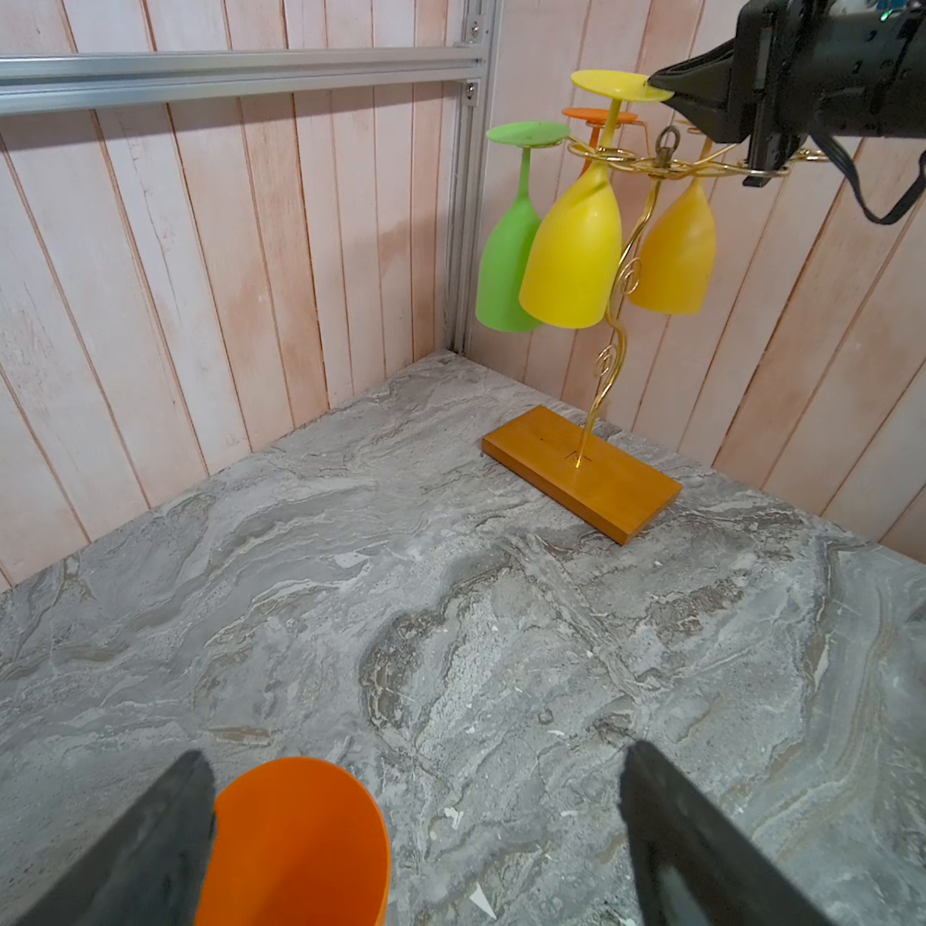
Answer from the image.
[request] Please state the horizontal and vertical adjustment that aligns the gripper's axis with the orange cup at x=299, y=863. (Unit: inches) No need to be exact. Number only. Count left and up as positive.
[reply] [+2, -7]
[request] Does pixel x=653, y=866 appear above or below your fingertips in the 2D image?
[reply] below
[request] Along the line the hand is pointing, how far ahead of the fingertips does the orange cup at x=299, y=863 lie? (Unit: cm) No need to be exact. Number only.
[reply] 9
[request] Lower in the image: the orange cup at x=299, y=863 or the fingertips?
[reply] the orange cup at x=299, y=863
